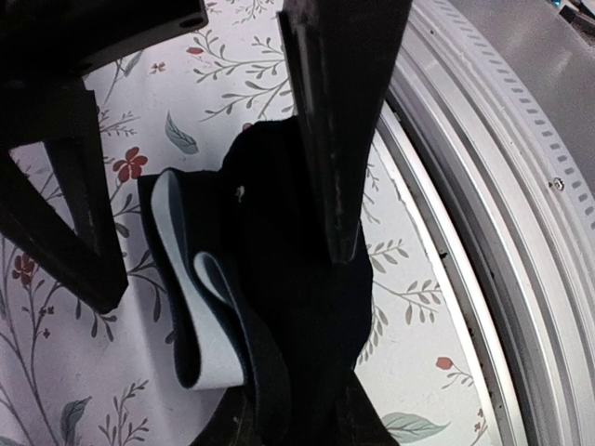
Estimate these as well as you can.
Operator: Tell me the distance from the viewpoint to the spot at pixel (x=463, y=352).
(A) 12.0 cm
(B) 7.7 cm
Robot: A
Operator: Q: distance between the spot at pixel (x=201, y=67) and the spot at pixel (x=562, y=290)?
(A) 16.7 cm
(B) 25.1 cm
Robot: B
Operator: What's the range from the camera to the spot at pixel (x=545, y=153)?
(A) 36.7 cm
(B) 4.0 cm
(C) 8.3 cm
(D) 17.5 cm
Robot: D
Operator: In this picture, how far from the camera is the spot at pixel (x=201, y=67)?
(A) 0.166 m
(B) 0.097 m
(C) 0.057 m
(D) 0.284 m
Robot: A
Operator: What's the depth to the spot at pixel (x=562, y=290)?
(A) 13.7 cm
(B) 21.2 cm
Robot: A
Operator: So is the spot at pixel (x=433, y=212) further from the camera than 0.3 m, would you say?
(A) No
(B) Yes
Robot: A
